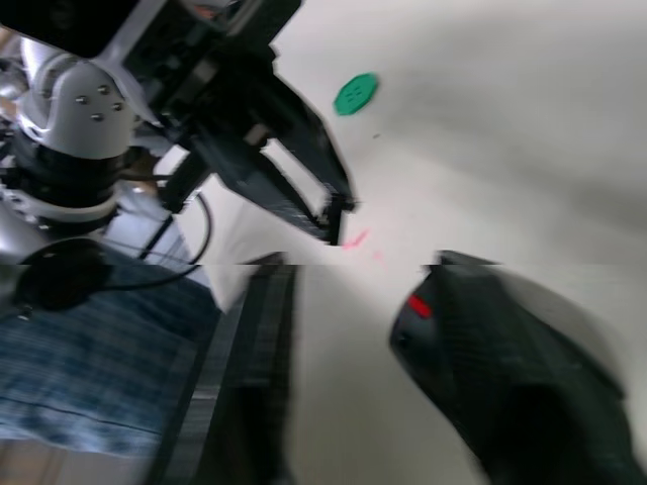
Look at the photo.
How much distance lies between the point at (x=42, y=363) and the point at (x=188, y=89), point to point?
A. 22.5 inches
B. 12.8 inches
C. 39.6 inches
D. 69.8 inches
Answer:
A
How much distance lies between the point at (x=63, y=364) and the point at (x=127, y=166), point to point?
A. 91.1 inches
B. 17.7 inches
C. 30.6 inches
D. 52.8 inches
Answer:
B
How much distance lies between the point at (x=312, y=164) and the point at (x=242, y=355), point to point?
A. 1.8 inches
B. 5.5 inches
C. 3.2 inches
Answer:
C
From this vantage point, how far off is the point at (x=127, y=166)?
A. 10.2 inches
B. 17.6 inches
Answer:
A
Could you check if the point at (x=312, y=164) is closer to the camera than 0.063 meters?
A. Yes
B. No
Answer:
B
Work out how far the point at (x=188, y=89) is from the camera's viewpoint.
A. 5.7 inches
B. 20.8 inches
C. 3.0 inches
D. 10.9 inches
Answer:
A
